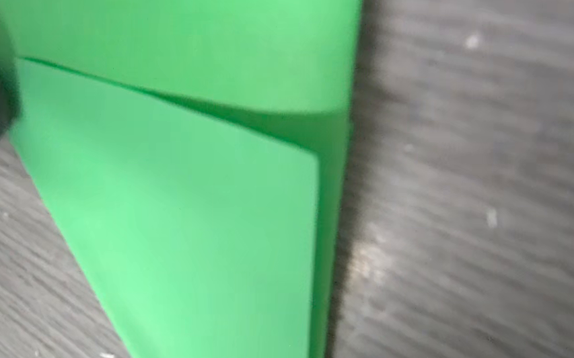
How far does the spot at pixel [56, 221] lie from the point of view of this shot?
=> about 9.6 cm
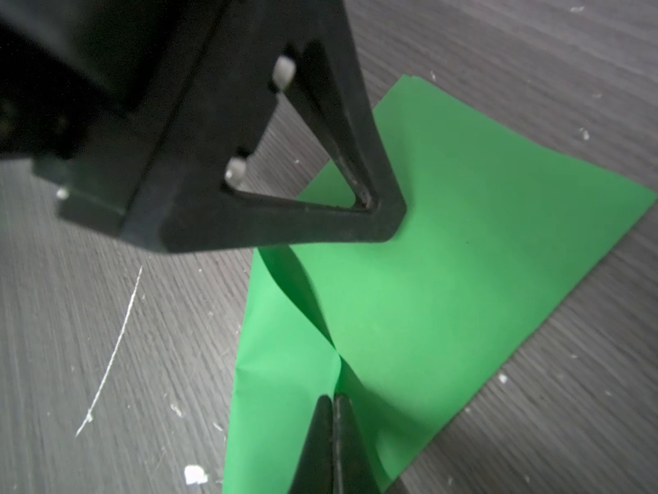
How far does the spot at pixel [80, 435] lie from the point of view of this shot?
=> about 13.4 cm
